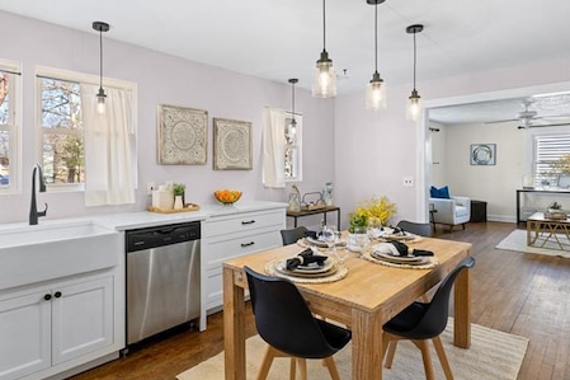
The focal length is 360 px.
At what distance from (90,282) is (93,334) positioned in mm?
356

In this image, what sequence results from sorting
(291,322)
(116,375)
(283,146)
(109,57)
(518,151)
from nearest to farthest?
(291,322) < (116,375) < (109,57) < (283,146) < (518,151)

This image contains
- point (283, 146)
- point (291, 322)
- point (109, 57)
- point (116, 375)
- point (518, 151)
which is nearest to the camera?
point (291, 322)

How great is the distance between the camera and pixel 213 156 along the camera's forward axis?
3848 mm

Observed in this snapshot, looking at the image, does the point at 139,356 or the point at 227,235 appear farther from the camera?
the point at 227,235

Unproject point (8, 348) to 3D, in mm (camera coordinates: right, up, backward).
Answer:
(-1607, -916, -1970)

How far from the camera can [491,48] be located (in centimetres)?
348

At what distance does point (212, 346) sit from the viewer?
2.79 m

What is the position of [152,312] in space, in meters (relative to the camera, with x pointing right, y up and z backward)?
(-1.01, -0.92, -2.68)

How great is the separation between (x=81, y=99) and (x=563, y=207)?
9.40 meters

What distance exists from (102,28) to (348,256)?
2.52m

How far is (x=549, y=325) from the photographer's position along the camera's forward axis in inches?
133

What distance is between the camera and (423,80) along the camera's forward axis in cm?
463

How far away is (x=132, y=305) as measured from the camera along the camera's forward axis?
2.55m

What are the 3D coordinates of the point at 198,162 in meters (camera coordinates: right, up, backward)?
(-0.92, 0.30, -3.65)

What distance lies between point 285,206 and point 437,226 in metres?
5.15

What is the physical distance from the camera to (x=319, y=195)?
208 inches

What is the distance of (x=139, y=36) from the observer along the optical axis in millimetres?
2840

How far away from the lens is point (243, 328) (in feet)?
7.13

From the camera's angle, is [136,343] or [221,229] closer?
[136,343]

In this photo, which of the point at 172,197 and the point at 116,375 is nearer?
the point at 116,375

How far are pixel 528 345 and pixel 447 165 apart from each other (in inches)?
283

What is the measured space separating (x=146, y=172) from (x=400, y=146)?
3.32 m
